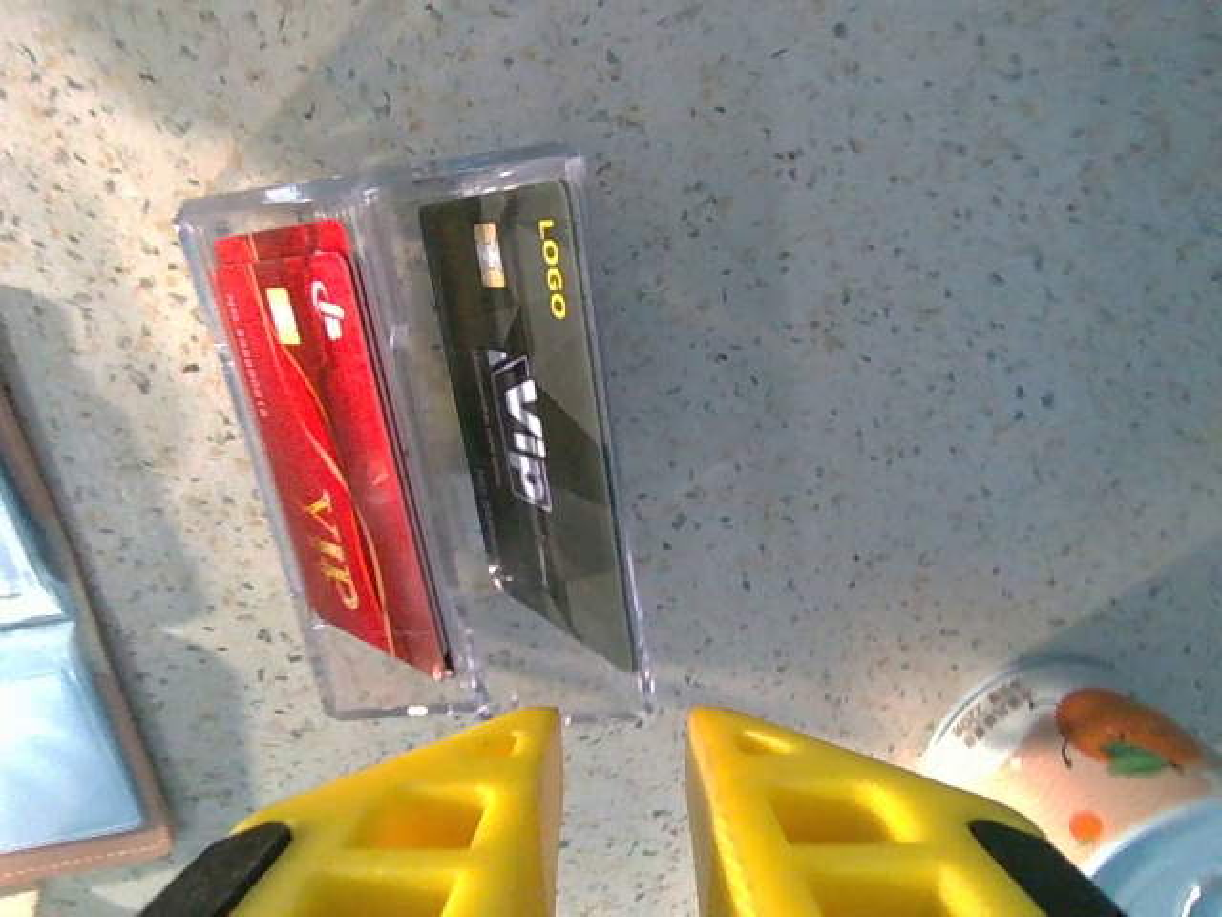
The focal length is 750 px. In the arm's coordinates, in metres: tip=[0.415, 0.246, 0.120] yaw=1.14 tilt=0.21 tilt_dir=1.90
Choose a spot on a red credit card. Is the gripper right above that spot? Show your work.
Red credit card: at (287, 285)
Where the gripper would land: (585, 584)
Gap right in the picture ≈ -0.051 m
Gap up in the picture ≈ 0.053 m
Picture right, in the arm's axes = (cos(yaw), sin(yaw)) = (cos(1.14), sin(1.14)) = (0.418, 0.909)
Picture up, in the arm's axes = (-sin(yaw), cos(yaw)) = (-0.909, 0.418)
Move = gap right · picture right + gap up · picture up = -0.051 · (0.418, 0.909) + 0.053 · (-0.909, 0.418) = (-0.069, -0.024) m
Target = tip + move = (0.415, 0.246) + (-0.069, -0.024) = (0.346, 0.222) m
Length of the move = √((-0.069)² + (-0.024)²) = 0.073 m
Lined up (within 0.02 m)? 0.073 ≥ 0.02, so no
